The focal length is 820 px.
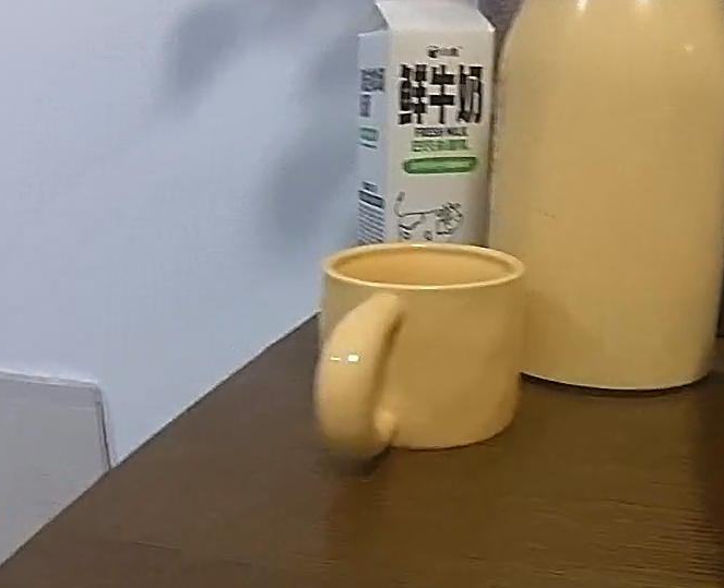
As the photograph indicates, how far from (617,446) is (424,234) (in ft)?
0.742

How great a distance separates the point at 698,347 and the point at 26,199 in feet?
2.454

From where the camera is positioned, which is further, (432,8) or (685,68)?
(432,8)

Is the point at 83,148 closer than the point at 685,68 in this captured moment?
No

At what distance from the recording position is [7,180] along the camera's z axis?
2.918 feet

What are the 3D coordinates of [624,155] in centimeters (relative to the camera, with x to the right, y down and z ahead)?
(13.1, -7.5, 40.2)

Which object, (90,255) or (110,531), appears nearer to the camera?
(110,531)

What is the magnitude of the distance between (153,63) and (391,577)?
0.658m

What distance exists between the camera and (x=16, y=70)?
85.3 cm

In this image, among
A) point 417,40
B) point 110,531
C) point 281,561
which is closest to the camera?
point 281,561

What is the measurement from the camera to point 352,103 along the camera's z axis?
28.55 inches

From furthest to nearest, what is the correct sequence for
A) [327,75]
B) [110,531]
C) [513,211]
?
1. [327,75]
2. [513,211]
3. [110,531]

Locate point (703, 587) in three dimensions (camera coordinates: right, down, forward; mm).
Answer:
(117, 100, 250)

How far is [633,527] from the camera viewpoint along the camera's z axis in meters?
0.293

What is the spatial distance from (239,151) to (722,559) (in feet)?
2.017

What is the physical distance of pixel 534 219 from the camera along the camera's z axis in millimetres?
429

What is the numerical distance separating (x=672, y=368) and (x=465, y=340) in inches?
5.67

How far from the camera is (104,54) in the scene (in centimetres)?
80.8

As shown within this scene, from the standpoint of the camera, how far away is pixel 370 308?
33.3cm

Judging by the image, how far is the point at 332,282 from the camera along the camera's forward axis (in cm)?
36.7

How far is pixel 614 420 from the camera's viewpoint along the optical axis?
39.3 centimetres

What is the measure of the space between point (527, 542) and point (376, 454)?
0.279 ft

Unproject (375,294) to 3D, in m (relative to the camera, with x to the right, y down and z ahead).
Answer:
(0.005, 0.000, 0.346)
